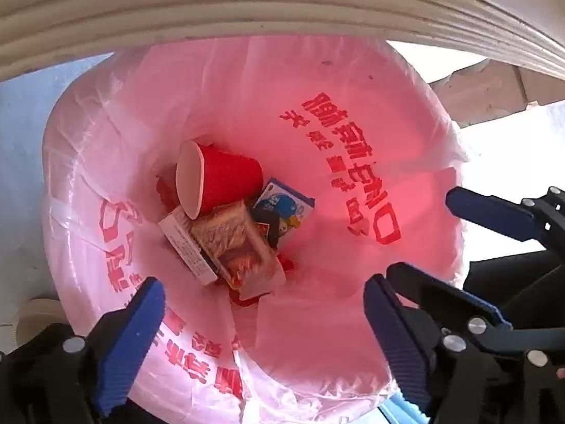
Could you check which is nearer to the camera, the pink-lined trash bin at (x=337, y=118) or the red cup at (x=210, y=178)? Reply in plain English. The pink-lined trash bin is closest.
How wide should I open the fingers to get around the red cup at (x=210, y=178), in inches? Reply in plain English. Approximately 3.4 inches.
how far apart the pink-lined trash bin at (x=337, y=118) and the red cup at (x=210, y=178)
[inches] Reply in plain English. My estimate is 5.6 inches.
